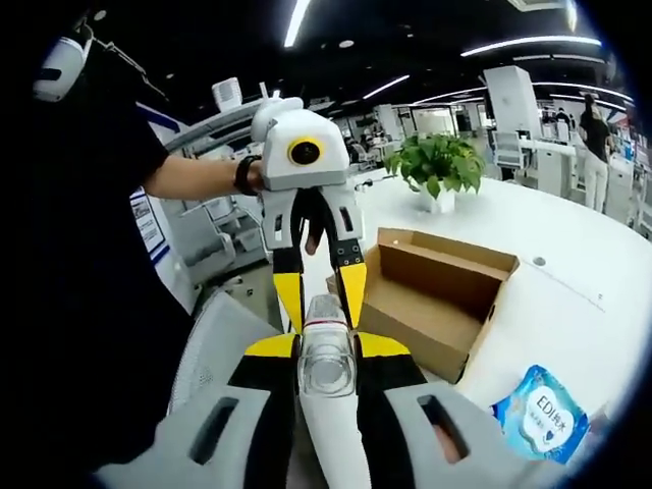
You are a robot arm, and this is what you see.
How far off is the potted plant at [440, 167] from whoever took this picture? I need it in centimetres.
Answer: Maybe 60.4 cm.
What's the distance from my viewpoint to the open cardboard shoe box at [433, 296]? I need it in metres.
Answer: The camera is 0.391 m from the open cardboard shoe box at [433, 296].
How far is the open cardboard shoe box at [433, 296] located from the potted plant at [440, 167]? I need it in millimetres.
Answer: Just about 441 mm.
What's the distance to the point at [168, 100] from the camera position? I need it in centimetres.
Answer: It's 213.1 cm away.
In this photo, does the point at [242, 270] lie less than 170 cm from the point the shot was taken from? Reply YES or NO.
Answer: NO
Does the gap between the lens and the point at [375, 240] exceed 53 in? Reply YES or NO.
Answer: NO
